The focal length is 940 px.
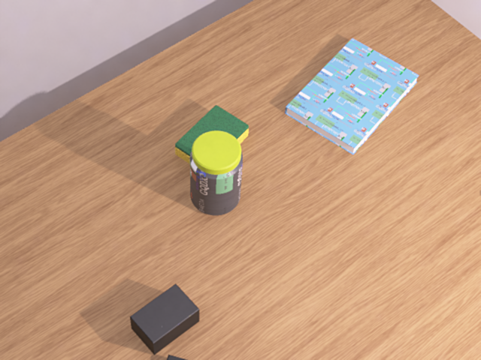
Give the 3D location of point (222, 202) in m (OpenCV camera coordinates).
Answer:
(-0.026, 0.033, 1.381)

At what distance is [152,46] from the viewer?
1684 millimetres

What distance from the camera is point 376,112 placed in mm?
1519

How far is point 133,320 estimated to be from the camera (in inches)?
49.95

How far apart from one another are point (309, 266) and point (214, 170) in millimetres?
203

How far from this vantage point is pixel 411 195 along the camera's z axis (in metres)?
1.450

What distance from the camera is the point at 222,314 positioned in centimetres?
132.1

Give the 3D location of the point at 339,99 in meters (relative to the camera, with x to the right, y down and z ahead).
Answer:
(0.161, -0.132, 1.532)

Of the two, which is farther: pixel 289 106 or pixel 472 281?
pixel 289 106

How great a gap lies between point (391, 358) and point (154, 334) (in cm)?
32.7

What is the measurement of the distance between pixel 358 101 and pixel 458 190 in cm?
21.7

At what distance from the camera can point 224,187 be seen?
4.433ft

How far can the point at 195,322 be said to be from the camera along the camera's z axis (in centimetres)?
130.3

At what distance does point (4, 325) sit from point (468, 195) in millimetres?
719

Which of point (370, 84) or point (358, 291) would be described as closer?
point (358, 291)

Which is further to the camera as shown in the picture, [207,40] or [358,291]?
[207,40]

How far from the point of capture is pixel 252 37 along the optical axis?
5.341 ft
